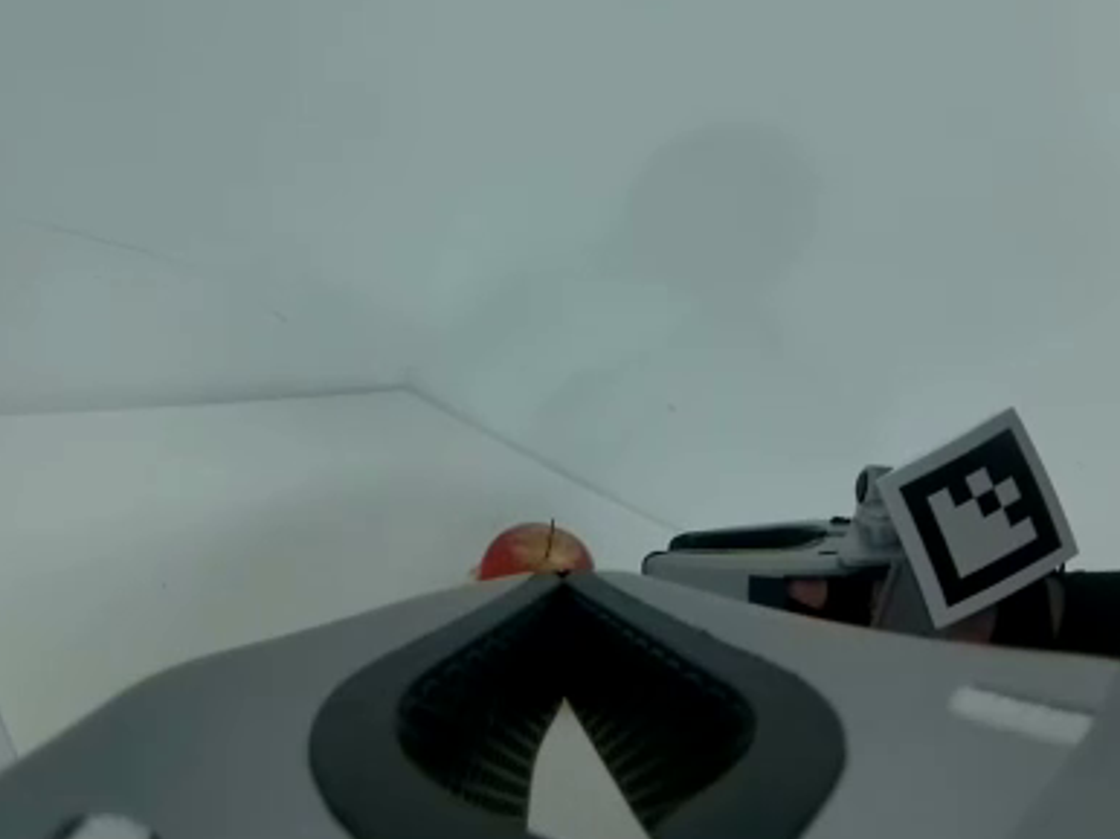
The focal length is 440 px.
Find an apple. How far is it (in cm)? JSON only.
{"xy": [535, 553], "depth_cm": 27.1}
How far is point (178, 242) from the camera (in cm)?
30.8
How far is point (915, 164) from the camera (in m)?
0.48
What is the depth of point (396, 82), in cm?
44.9
